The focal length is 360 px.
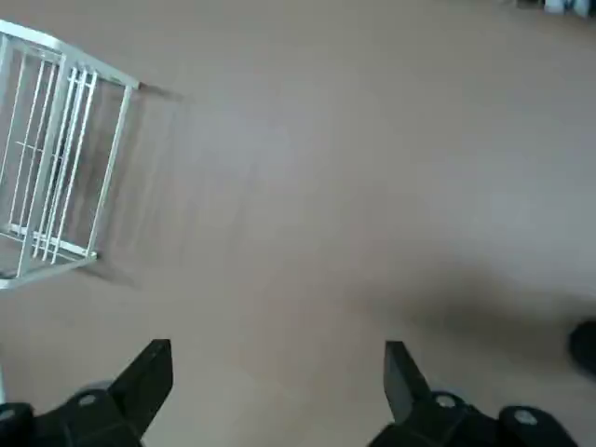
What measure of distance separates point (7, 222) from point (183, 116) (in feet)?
1.207

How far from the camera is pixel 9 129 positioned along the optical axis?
60.9 centimetres

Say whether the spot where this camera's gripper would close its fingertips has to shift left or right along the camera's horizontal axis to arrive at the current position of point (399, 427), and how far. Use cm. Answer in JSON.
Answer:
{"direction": "right", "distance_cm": 3.1}

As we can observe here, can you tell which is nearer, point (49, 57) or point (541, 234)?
point (541, 234)

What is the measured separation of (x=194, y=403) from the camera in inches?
24.98

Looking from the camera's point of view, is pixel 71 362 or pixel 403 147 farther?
pixel 71 362

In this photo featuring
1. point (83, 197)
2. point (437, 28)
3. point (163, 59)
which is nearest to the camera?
point (437, 28)

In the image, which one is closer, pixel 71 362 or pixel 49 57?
pixel 49 57

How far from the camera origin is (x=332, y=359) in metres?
0.599

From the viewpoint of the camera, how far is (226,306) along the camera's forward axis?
609 millimetres

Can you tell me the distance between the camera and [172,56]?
57.5cm

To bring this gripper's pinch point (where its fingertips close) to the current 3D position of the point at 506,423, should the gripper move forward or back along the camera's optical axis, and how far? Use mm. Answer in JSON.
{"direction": "back", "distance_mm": 65}

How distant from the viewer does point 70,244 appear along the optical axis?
0.621 metres

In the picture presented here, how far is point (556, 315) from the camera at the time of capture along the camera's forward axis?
1.817 ft

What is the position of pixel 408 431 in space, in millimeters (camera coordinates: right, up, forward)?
(24, -45, 80)

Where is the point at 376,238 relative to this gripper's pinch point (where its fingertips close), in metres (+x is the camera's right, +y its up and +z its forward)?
(0.130, 0.034, 0.416)

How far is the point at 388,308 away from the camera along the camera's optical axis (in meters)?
0.581

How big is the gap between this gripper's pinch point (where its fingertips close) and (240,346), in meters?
0.491

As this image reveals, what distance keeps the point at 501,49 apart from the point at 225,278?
55.0 centimetres

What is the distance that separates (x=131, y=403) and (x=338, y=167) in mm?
495

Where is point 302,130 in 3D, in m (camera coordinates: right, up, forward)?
(0.004, 0.153, 0.567)

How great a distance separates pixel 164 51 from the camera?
576mm

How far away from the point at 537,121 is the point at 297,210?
0.382 m

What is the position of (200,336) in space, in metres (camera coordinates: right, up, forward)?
(-0.170, -0.186, 0.620)

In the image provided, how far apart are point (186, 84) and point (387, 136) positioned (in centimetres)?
33.0

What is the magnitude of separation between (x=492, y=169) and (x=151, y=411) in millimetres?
564

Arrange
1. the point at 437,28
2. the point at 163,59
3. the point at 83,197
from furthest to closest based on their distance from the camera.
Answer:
the point at 83,197 > the point at 163,59 > the point at 437,28
